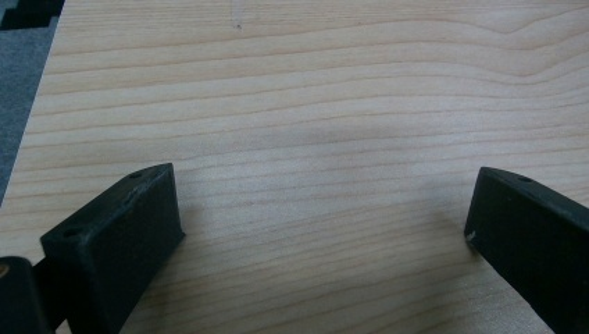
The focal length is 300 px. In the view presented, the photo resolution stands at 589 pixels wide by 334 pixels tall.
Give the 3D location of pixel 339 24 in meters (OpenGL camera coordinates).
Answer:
(0.020, 0.064, -0.135)

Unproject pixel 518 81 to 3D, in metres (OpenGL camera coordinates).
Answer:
(0.092, 0.035, -0.123)

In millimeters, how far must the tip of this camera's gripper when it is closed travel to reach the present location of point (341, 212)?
17

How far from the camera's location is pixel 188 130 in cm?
11.2

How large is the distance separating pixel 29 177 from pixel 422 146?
13.9 cm

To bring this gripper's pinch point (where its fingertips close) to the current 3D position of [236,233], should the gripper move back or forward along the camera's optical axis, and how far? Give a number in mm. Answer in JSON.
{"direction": "back", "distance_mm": 18}

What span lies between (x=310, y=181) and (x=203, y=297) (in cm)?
4.9

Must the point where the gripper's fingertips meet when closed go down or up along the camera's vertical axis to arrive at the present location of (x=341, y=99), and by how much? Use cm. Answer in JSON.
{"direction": "up", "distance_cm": 3.4}

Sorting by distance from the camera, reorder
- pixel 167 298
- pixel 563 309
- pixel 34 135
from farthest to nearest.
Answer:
pixel 34 135 > pixel 167 298 > pixel 563 309

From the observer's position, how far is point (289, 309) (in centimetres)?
8.7

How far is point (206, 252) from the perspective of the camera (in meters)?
0.09

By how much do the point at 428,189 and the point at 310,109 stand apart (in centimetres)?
5.1

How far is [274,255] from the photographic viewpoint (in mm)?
93

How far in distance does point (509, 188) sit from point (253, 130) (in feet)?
0.26

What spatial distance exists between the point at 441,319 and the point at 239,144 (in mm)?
84

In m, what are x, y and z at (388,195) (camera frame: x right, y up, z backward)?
(0.032, -0.009, -0.102)

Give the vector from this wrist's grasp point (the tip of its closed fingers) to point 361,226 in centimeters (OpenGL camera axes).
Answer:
(1.2, -1.1, 1.6)

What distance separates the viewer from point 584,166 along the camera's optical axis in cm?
10.7

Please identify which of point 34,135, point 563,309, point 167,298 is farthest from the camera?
point 34,135

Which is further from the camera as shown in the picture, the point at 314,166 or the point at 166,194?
the point at 314,166

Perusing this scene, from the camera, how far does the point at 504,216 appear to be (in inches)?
2.94

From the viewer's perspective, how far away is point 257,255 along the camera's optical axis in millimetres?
93

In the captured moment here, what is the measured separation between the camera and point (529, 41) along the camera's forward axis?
0.434 feet

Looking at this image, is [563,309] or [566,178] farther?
[566,178]

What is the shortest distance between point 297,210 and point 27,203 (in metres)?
0.09

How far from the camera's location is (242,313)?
0.283 feet

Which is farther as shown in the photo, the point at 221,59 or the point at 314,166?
the point at 221,59
